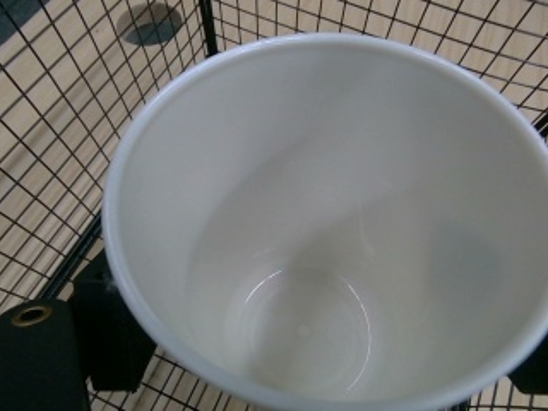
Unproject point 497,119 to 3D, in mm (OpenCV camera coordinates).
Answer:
(37, -14, 61)

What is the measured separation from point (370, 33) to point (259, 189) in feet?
0.797

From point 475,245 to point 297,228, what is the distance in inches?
1.94

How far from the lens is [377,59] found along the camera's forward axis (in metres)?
0.069

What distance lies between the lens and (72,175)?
0.739ft

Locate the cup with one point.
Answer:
(343,223)

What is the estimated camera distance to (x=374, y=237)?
0.320ft

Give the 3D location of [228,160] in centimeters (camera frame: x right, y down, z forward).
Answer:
(-1.0, -1.0, 8.2)

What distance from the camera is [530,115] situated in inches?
10.16

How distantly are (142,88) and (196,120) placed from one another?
0.686 feet

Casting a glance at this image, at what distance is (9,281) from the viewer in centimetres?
19.6

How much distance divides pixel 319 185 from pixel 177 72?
20.7 centimetres

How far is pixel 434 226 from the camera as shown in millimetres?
80

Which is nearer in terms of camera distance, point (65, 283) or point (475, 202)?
point (475, 202)

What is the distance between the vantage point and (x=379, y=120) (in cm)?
7.7

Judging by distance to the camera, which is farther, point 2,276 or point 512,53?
point 512,53

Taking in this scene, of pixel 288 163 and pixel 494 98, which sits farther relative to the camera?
pixel 288 163

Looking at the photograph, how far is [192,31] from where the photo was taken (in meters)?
0.285
